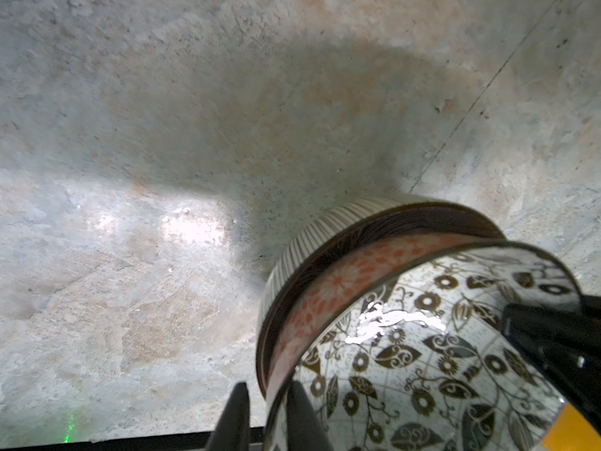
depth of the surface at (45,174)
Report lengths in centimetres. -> About 11.5 centimetres.
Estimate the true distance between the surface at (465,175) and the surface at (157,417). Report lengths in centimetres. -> About 23.1 centimetres.
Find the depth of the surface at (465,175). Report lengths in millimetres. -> About 183 millimetres.
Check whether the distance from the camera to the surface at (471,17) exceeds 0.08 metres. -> Yep.
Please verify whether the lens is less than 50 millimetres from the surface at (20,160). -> Nope.
